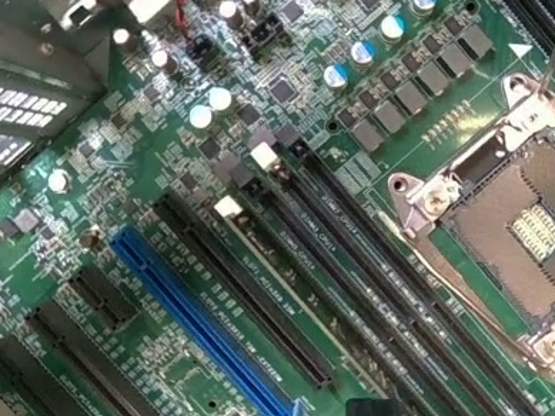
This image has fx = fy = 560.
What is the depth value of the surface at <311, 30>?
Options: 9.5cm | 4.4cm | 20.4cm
20.4cm
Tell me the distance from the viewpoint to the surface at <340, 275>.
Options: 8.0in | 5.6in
8.0in
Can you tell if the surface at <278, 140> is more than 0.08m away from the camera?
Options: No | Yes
Yes
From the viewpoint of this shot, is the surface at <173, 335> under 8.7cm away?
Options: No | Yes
No
